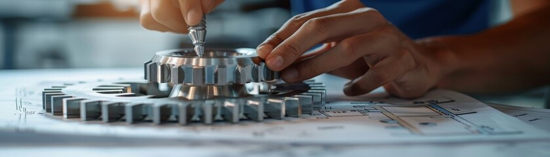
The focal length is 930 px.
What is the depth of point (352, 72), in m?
0.91
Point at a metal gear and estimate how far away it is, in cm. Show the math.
Pixel: (177, 108)
Edges: (44, 102), (323, 104)
Span in pixels = √((323 - 44)² + (104 - 102)²) = 279 px
Real span ≈ 22.0 cm
Depth = focal length × real span / span in pixels = 930 × 22.0 / 279 = 73.3 cm
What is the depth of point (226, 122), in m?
0.72
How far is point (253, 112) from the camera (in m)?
0.72
